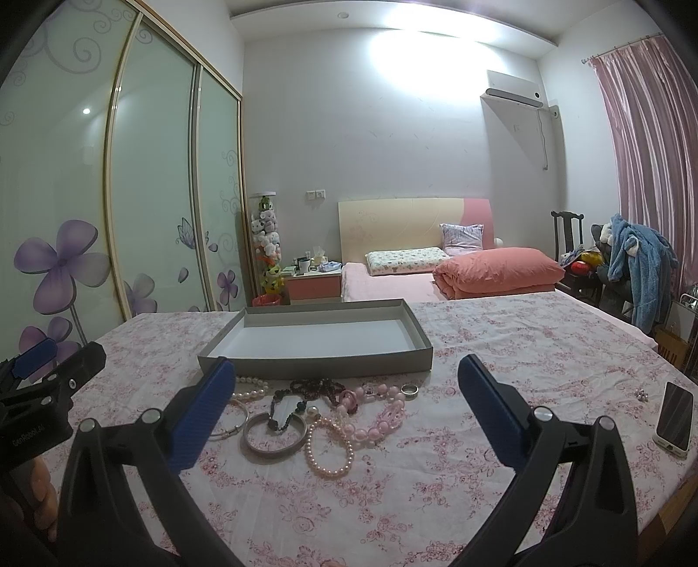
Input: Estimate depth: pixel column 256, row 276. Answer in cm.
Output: 245 centimeters.
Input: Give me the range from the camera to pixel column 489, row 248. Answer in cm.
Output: 235 centimeters.
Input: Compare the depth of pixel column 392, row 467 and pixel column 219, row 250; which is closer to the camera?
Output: Pixel column 392, row 467.
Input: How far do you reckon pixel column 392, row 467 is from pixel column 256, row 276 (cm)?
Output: 244 centimeters.
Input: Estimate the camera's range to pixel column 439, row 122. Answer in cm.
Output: 217 centimeters.
